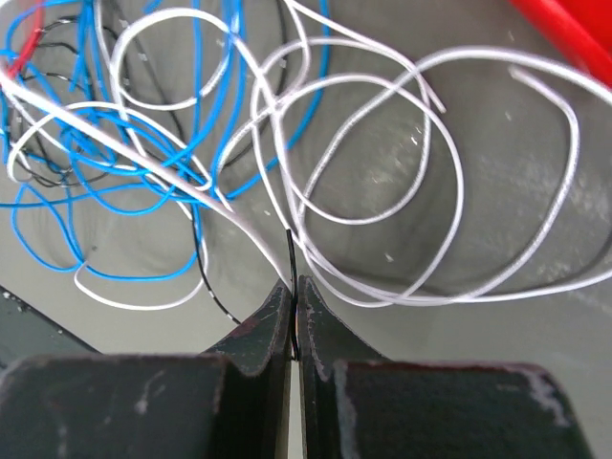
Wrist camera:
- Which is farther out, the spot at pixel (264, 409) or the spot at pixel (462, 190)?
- From the camera's viewpoint, the farther of the spot at pixel (264, 409) and the spot at pixel (462, 190) is the spot at pixel (462, 190).
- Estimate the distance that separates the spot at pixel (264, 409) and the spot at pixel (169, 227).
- A string stretched from the spot at pixel (264, 409) to the spot at pixel (169, 227) would measure 15.3 cm.
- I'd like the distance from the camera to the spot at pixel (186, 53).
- The picture puts the spot at pixel (186, 53) at a depth of 16.0 cm.
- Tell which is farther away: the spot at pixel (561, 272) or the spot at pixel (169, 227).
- In terms of distance to the camera, between the spot at pixel (561, 272) and the spot at pixel (169, 227) the larger belongs to the spot at pixel (169, 227).
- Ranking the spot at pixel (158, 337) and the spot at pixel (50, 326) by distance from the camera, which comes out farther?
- Looking at the spot at pixel (158, 337) and the spot at pixel (50, 326), the one further back is the spot at pixel (50, 326).
